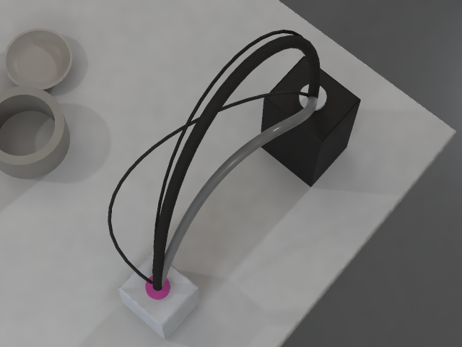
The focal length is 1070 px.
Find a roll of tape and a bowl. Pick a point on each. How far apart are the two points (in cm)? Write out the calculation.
Roll of tape: at (51, 150), depth ~ 121.5 cm
Bowl: at (37, 58), depth ~ 130.2 cm
Offset in the image plane ~ 11.8 cm
Depth offset = 130.2 - 121.5 = 8.7 cm
Total distance = sqrt(offset in the image plane**2 + depth offset**2) = sqrt(11.8**2 + 8.7**2) = 14.7 cm
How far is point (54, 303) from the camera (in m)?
1.20
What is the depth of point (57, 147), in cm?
122.1
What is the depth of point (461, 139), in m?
2.14
